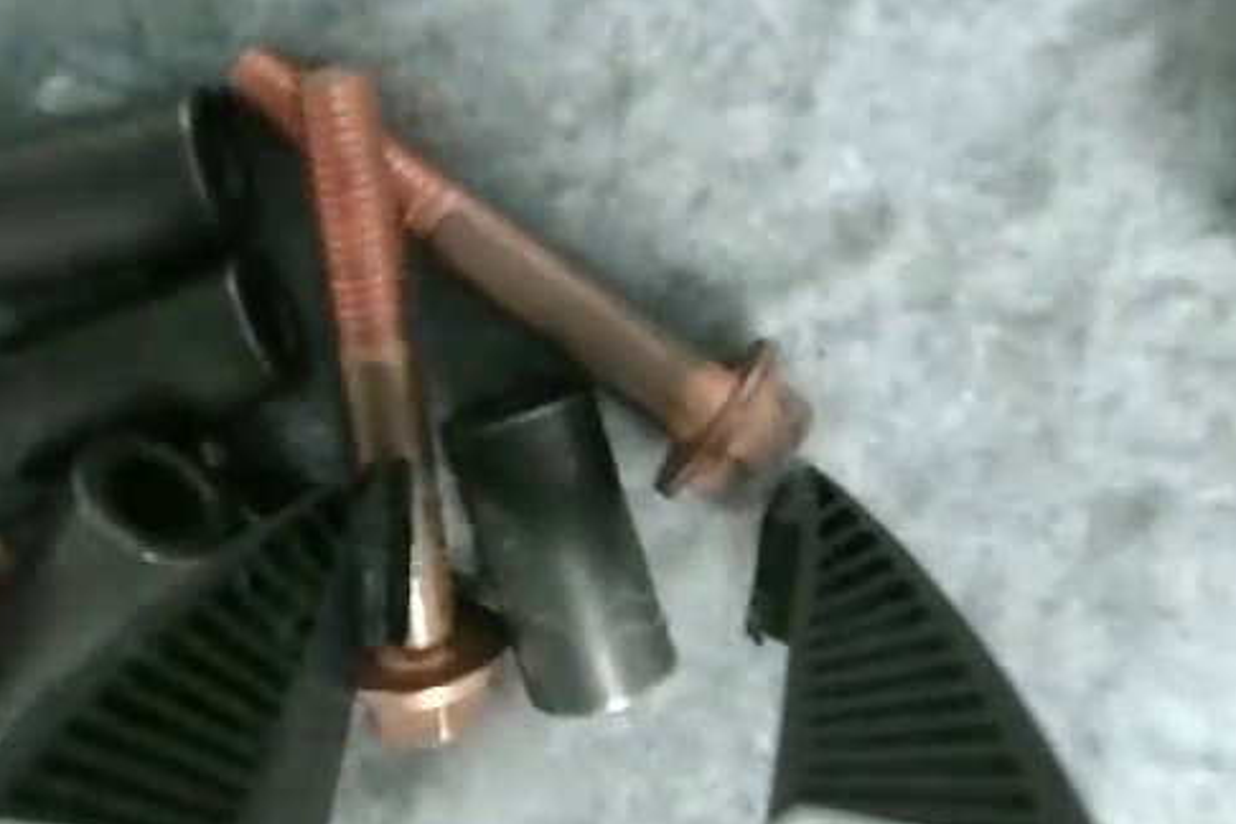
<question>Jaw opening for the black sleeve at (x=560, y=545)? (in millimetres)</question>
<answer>About 19 mm, judging by the image.</answer>
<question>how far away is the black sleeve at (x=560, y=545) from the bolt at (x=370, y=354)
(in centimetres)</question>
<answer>It comes to 2.9 cm.</answer>
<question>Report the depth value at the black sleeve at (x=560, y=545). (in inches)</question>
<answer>Roughly 4.9 in from the viewpoint.</answer>
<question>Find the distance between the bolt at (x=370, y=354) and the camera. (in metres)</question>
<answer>The camera is 0.126 m from the bolt at (x=370, y=354).</answer>
